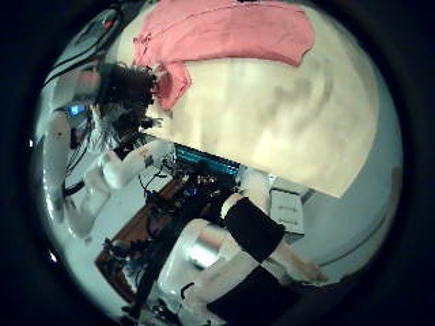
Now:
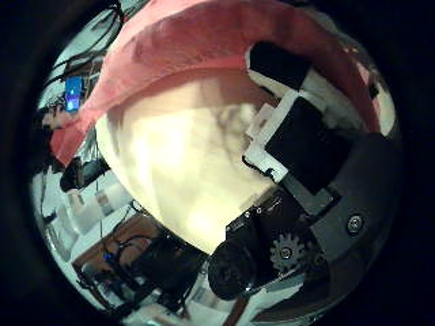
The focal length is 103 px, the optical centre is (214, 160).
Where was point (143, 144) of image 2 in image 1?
[198, 84]
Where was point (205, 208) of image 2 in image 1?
[239, 107]
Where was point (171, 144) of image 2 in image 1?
[220, 78]
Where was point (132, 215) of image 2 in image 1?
hidden
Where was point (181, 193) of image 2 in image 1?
[224, 104]
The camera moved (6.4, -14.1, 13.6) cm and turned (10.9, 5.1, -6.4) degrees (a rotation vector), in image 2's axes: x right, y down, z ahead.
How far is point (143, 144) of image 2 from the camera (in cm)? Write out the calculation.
Match in image 1: (198, 84)
Lens distortion: too large to triangulate
Estimated depth ≈ 14.0 cm
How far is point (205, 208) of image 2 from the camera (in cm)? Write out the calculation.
Match in image 1: (239, 107)
Lens distortion: too large to triangulate
Estimated depth ≈ 12.5 cm
